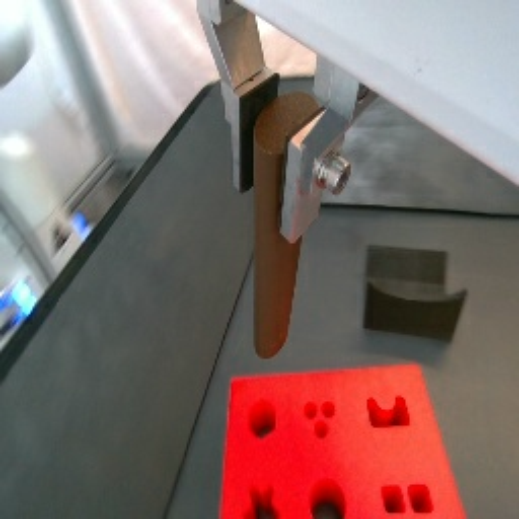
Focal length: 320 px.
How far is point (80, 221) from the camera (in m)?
0.662
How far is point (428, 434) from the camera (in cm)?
33.0
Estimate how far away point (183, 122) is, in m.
0.613
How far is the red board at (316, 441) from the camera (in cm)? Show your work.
Physical size ~ 22.5 cm
Endpoints: (228, 441), (440, 441)
Apparent size = 440 - 228 = 212 px
Distance from the camera = focal length * physical size / apparent size = 320 * 22.5 / 212 = 34.0 cm
